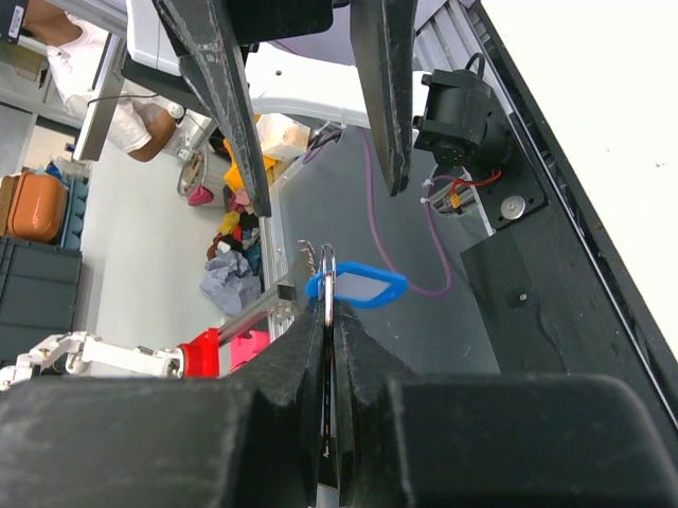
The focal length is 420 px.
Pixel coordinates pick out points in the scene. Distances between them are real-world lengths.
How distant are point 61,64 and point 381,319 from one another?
126.6cm

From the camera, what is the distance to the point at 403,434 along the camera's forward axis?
0.112 ft

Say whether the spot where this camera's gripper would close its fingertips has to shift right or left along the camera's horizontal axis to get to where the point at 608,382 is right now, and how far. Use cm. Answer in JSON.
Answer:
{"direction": "right", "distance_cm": 2.5}

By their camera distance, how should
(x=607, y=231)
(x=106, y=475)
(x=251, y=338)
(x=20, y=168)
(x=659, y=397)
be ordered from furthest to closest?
(x=20, y=168)
(x=251, y=338)
(x=607, y=231)
(x=659, y=397)
(x=106, y=475)

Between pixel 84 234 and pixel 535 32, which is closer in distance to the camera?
pixel 535 32

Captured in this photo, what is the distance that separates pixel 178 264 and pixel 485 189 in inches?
90.44

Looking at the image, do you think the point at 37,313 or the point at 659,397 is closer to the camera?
the point at 659,397

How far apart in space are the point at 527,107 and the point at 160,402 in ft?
1.907

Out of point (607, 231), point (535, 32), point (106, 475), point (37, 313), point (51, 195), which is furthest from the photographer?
point (51, 195)

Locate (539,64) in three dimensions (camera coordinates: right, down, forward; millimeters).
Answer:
(252, -235, 513)

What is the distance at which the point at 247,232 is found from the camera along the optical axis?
264.9 cm

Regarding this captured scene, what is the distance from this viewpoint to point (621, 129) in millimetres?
426

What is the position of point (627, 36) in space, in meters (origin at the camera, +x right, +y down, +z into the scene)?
(0.310, -0.230, 0.439)

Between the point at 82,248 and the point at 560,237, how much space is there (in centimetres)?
238.9

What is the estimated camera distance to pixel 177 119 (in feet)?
4.437

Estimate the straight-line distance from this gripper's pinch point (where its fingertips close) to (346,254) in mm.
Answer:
569

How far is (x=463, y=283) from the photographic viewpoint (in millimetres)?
533

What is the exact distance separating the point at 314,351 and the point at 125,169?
2.907 metres

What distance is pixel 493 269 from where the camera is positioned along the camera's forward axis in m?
0.502

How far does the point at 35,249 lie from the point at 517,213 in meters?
2.231

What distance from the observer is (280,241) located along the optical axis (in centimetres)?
89.3

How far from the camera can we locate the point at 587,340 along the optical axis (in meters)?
0.409

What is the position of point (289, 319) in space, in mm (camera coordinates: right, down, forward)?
(-92, 131, 823)

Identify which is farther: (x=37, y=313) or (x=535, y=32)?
(x=37, y=313)

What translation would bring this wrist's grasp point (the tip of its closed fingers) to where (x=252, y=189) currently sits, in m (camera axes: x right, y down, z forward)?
(-0.020, -0.036, -0.033)

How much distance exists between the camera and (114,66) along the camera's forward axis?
759mm

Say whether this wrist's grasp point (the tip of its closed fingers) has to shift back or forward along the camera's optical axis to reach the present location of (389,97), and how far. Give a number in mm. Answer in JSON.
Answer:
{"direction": "back", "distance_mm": 35}
